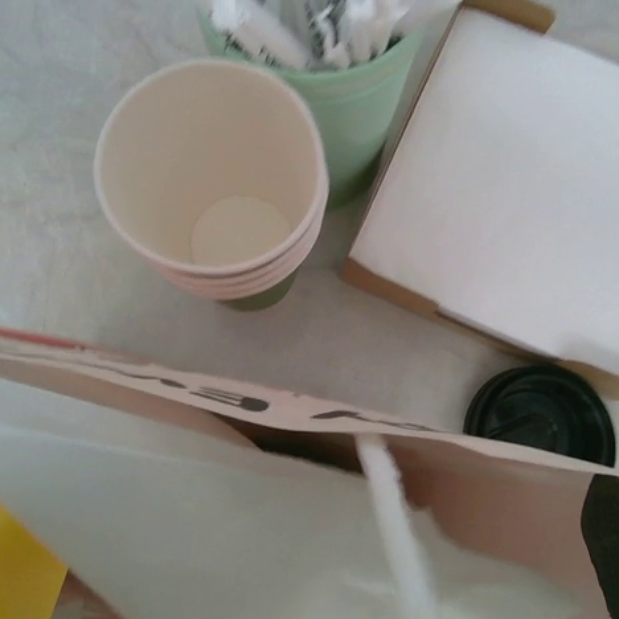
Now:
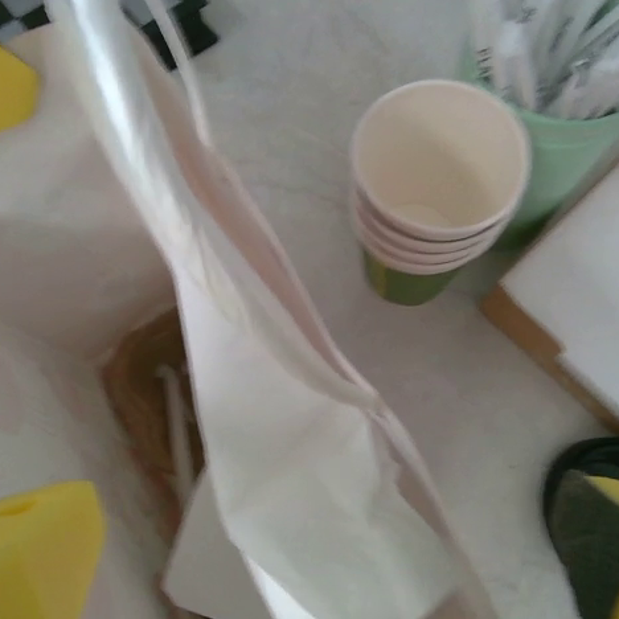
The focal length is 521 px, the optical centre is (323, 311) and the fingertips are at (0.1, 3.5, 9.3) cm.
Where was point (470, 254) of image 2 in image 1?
[299, 258]
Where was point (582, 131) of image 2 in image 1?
[373, 74]
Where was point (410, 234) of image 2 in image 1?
[227, 275]
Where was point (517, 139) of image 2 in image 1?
[298, 108]
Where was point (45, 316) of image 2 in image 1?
out of view
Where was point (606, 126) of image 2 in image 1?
[398, 58]
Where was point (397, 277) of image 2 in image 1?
[236, 301]
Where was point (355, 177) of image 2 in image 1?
[121, 234]
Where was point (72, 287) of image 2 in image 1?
out of view
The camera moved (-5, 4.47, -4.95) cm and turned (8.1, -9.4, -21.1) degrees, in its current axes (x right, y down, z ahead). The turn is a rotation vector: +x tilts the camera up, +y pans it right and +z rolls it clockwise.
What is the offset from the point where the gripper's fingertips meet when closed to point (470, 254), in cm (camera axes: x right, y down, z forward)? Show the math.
In image 1: (299, 258)
Lens distortion: small
Without the rotation = (299, 258) rotated by (-8.1, 9.4, 21.1) degrees = (390, 341)
Parallax in y = 341 − 254 = 87 px
Pixels from centre = 341 − 311 = 30 px
Depth = (focal length × move down − pixels from centre × move ahead) / parallax = (521 × 4.47 − 30 × (-4.95)) / 87 = (2328.87 − (-148.5)) / 87 = 2477.37 / 87 = 28.5 cm
Right of the camera = (x − centre x) × depth / focal length = (470 − 323) × 28.5 / 521 = 8.0 cm
Down from the camera = (y − centre y) × depth / focal length = (254 − 311) × 28.5 / 521 = -3.1 cm
From the fingertips = (right, down, depth) − fingertips = (8.0, -3.1, 28.5) − (0.1, 3.5, 9.3) = (7.9, -6.6, 19.2) cm
Between the fingers? no
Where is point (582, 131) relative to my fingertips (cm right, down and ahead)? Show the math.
In image 1: (373, 74)
Lens distortion: small
Without the rotation = (373, 74) rotated by (-8.1, 9.4, 21.1) degrees = (524, 197)
Parallax in y = 197 − 131 = 66 px
Pixels from centre = 197 − 311 = -114 px
Depth = (focal length × move down − pixels from centre × move ahead) / parallax = (521 × 4.47 − (-114) × (-4.95)) / 66 = (2328.87 − 564.3) / 66 = 1764.57 / 66 = 26.7 cm
Right of the camera ≈ 13.4 cm
Down from the camera ≈ -9.3 cm
From the fingertips = (right, down, depth) − fingertips = (13.4, -9.3, 26.7) − (0.1, 3.5, 9.3) = (13.3, -12.8, 17.4) cm
Between the fingers? no
